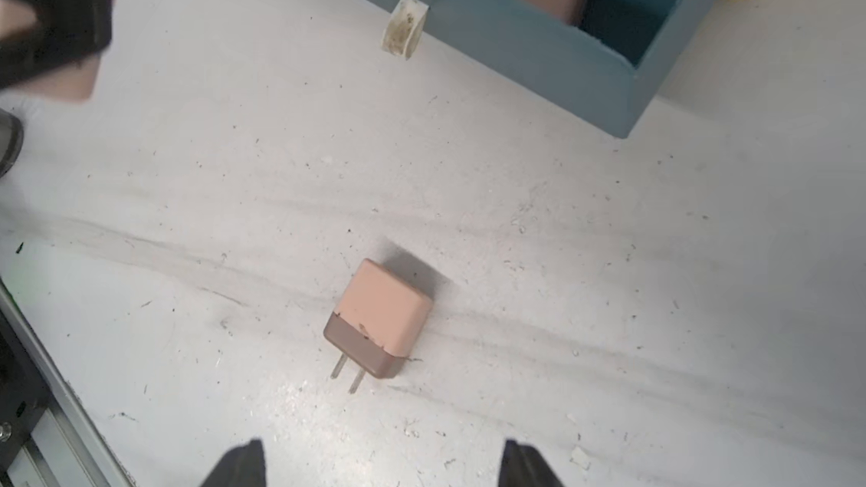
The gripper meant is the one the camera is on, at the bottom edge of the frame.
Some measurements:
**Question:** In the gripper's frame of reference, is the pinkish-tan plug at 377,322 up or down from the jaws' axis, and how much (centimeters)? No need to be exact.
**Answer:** Go 9 centimeters down.

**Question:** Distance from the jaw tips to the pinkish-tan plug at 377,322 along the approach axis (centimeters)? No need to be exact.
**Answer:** 14 centimeters ahead.

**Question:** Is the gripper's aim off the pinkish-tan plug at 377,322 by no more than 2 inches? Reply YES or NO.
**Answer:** NO

